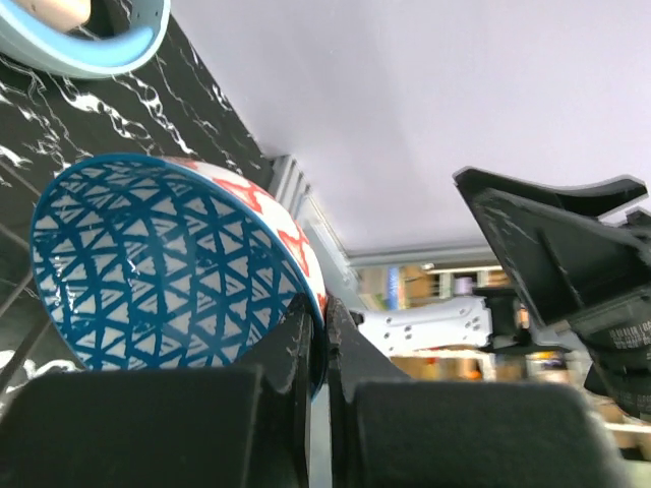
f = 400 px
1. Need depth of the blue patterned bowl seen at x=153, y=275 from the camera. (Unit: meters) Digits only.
0.175
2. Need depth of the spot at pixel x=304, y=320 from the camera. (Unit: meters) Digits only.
0.114
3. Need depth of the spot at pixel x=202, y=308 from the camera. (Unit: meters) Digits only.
0.179
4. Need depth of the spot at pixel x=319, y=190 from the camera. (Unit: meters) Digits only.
0.735
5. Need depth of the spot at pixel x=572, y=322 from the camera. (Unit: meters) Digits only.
0.213
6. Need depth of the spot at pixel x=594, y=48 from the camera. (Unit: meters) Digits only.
0.463
